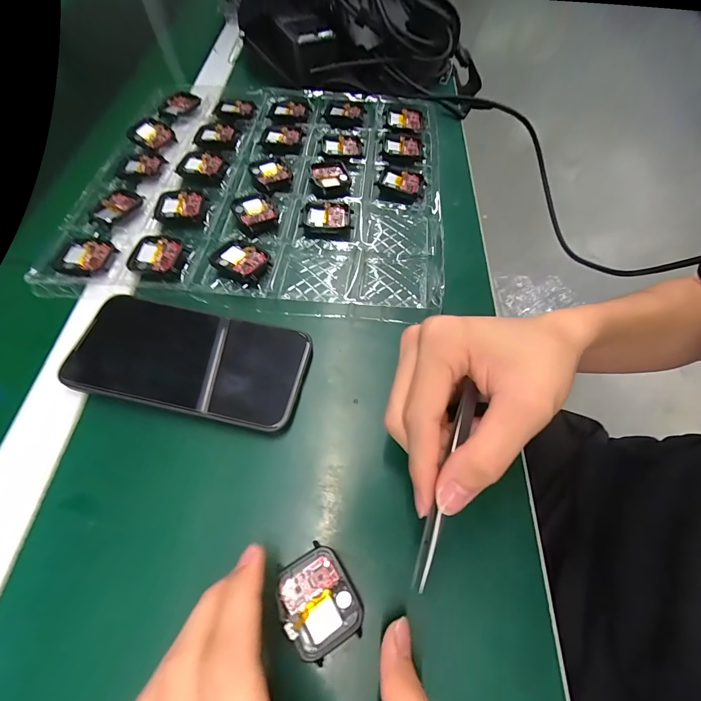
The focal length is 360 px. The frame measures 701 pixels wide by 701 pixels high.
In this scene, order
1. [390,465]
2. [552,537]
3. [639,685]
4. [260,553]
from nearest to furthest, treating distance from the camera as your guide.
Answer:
1. [260,553]
2. [390,465]
3. [639,685]
4. [552,537]

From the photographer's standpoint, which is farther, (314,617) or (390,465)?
(390,465)

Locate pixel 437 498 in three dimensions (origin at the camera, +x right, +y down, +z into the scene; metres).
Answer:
(0.043, 0.073, 0.178)

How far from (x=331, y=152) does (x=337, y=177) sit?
0.142 ft

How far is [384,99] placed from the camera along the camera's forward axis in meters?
0.436

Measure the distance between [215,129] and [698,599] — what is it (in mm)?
605

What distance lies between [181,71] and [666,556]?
170.4 centimetres

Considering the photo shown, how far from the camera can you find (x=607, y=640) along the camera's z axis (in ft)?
0.973

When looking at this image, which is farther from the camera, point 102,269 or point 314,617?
point 102,269

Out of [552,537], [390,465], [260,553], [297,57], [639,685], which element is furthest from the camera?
[297,57]

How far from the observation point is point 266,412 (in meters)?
0.238

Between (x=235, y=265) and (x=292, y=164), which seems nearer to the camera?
(x=235, y=265)

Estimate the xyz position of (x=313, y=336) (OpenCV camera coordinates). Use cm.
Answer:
(-2.9, -1.1, 28.4)

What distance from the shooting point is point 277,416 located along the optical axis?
0.236m

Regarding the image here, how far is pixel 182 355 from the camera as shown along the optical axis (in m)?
0.258

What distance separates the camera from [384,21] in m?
0.419

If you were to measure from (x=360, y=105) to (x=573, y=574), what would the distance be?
54.3 centimetres

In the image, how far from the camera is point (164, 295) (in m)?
0.289

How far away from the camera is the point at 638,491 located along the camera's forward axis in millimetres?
334

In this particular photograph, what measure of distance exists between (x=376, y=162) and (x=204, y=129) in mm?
195

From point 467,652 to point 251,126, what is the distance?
50.5 cm

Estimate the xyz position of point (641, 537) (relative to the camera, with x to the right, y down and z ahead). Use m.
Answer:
(0.249, 0.160, 0.310)

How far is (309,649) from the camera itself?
182 millimetres
